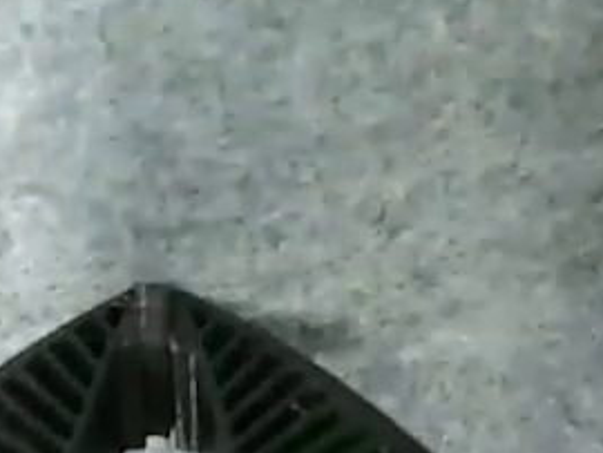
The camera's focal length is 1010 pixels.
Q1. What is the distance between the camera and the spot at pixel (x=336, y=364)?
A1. Approx. 121 millimeters

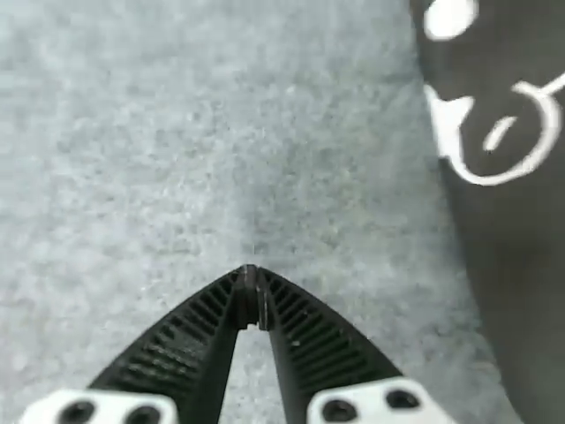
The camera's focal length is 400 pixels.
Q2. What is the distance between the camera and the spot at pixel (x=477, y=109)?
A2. Approx. 111 millimeters

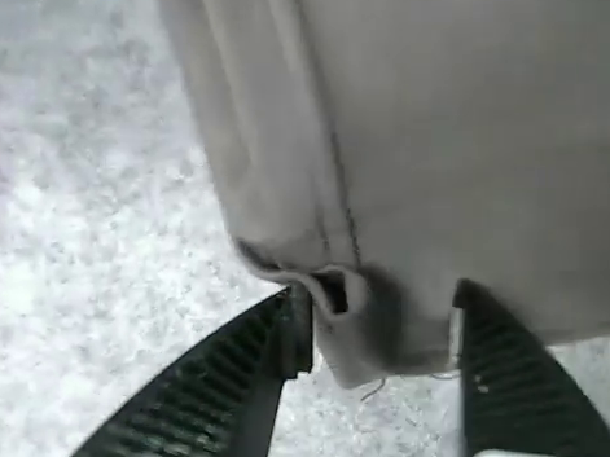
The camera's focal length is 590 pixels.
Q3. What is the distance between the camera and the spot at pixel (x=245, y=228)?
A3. Approx. 130 millimeters

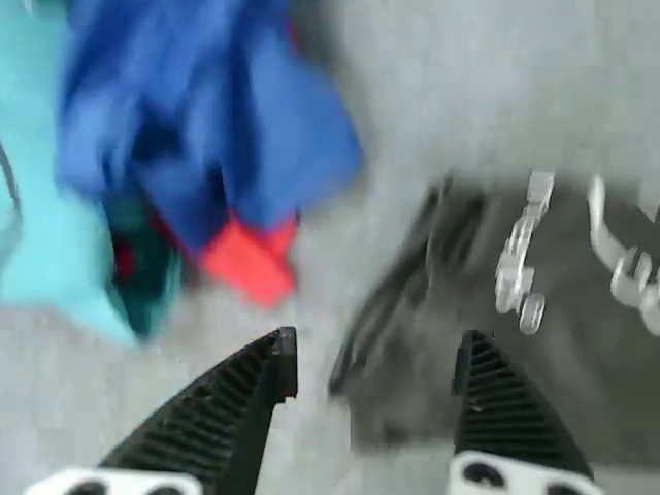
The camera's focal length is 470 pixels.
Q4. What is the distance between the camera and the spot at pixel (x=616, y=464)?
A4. Approx. 257 millimeters

